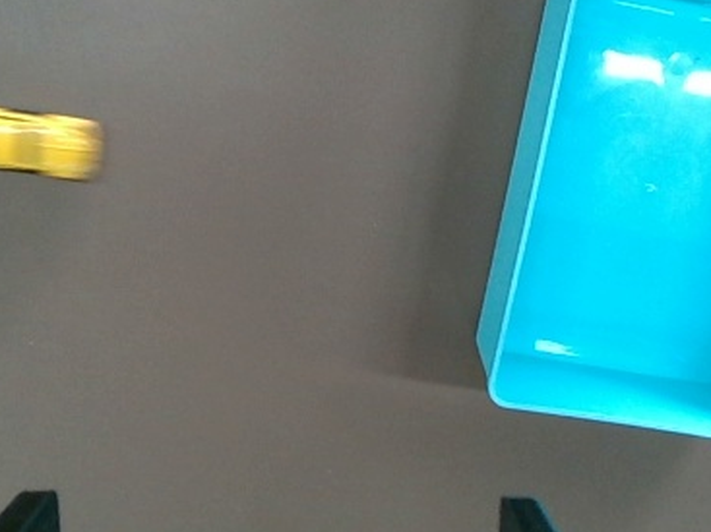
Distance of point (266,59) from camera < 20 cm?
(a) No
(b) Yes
(a)

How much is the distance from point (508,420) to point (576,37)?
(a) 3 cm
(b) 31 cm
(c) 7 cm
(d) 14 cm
(b)

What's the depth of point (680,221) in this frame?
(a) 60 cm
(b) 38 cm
(a)

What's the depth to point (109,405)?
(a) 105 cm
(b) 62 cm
(b)

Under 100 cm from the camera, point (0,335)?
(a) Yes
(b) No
(a)

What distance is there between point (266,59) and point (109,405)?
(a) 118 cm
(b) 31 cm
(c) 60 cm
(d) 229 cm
(b)

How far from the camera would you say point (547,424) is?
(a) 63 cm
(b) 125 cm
(a)

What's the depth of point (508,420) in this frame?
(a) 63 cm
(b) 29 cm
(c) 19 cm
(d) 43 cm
(a)

